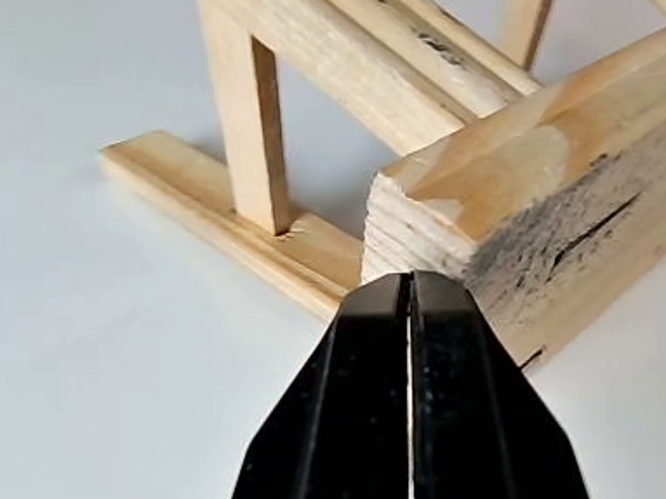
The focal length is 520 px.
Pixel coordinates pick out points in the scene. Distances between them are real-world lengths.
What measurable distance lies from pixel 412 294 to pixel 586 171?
1.96 inches

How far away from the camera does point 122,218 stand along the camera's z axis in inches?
10.55

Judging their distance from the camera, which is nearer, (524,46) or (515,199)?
(515,199)

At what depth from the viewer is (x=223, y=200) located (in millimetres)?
256

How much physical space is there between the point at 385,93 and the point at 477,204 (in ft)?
0.17

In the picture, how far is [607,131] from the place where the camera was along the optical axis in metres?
0.11

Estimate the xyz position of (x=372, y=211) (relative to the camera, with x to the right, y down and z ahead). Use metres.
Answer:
(0.008, -0.008, 0.105)

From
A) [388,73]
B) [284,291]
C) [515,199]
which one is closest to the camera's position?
[515,199]

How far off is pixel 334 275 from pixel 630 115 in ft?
0.44

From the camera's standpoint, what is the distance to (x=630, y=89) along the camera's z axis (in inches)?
4.66

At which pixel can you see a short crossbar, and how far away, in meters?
[171,183], 0.263 meters

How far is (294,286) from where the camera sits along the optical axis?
0.733 ft

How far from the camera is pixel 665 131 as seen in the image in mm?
120

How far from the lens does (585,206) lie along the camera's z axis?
11.6 centimetres

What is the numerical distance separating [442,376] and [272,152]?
157mm

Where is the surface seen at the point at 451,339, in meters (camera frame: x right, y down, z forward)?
(0.016, 0.012, 0.071)

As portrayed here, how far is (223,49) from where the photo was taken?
17.5 cm

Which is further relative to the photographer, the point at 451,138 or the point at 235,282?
the point at 235,282
